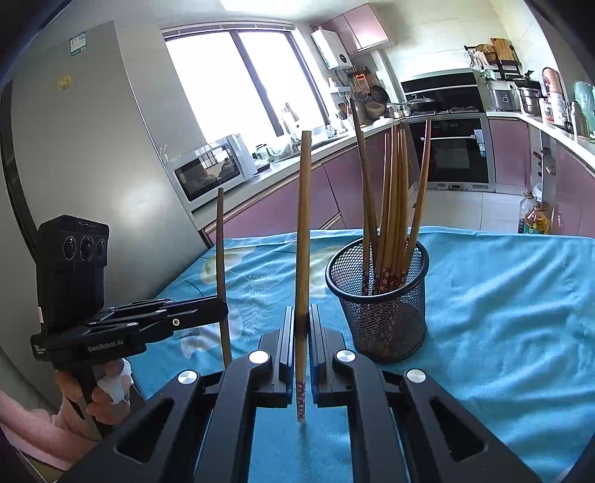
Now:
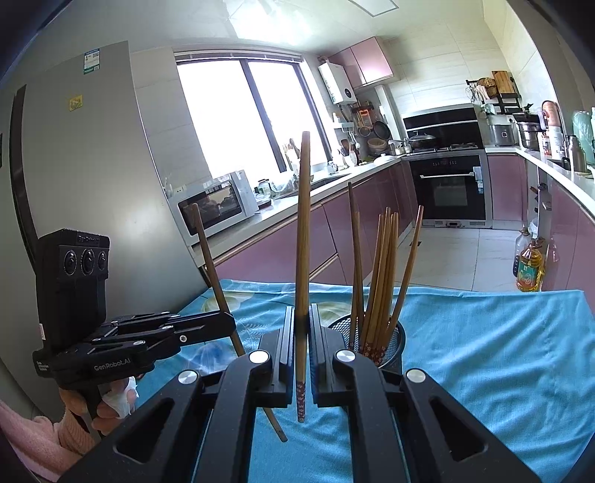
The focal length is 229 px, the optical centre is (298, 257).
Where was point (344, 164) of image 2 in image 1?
[343, 128]
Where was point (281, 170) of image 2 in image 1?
[278, 134]
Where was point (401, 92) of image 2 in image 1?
[398, 56]
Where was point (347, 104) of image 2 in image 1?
[342, 70]
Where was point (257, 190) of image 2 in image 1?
[255, 155]
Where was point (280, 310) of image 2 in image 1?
[284, 259]
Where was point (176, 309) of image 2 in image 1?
[177, 273]
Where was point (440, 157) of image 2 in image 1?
[441, 119]
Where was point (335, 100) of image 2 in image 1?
[330, 66]
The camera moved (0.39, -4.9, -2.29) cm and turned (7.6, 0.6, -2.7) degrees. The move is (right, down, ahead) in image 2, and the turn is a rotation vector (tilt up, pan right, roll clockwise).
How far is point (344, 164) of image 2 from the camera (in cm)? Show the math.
Match in image 1: (343, 128)
Lens distortion: too large to triangulate
Estimated depth: about 221.9 cm
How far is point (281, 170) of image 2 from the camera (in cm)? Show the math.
Match in image 1: (278, 134)
Lens distortion: too large to triangulate
Estimated depth: about 187.2 cm
